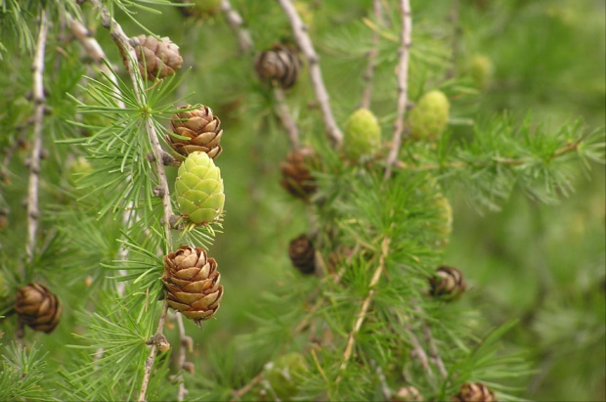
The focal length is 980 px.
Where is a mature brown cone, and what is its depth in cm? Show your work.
Position in the image: (193, 283)
Endpoints: (181, 246), (204, 319)
Span in the image = sqrt((204 - 181)**2 + (319 - 246)**2) = 77 px
Real span ~ 2.9 cm
Depth = focal length * real span / span in the image = 980 * 2.9 / 77 = 36.9 cm
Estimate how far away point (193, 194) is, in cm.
37.2
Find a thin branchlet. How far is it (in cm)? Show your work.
Position in the image: (37, 138)
Endpoints: (29, 261), (43, 9)
Span in the image = sqrt((43 - 29)**2 + (261 - 9)**2) = 252 px
Real span ~ 12.4 cm
Depth = focal length * real span / span in the image = 980 * 12.4 / 252 = 48.2 cm
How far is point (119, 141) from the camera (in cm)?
39.3
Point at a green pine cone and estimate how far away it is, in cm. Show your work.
Position in the image: (199, 189)
Endpoints: (194, 152), (203, 224)
Span in the image = sqrt((203 - 194)**2 + (224 - 152)**2) = 73 px
Real span ~ 2.8 cm
Depth = focal length * real span / span in the image = 980 * 2.8 / 73 = 37.6 cm
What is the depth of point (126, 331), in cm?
38.8
